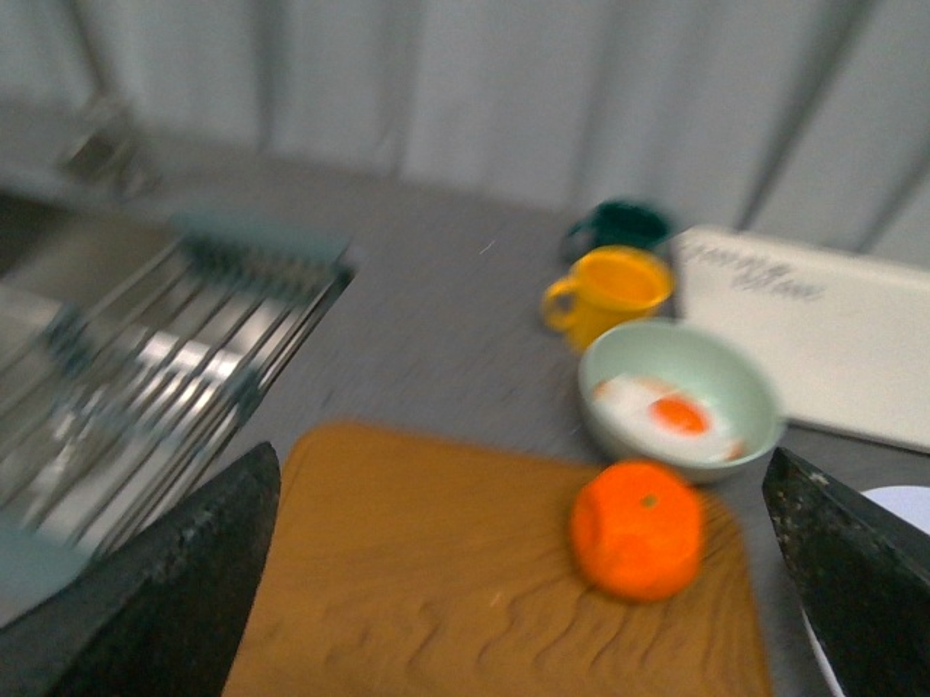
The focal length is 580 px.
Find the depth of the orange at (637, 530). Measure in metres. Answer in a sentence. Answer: The distance from the camera to the orange at (637, 530) is 0.302 metres.
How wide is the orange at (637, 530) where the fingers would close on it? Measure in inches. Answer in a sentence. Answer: The estimated width of the orange at (637, 530) is 2.8 inches.
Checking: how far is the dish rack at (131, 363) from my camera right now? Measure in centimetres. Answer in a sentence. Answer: The camera is separated from the dish rack at (131, 363) by 51.1 centimetres.
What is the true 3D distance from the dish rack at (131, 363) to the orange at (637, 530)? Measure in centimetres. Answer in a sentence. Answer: As the crow flies, the dish rack at (131, 363) to the orange at (637, 530) is 44.6 centimetres.
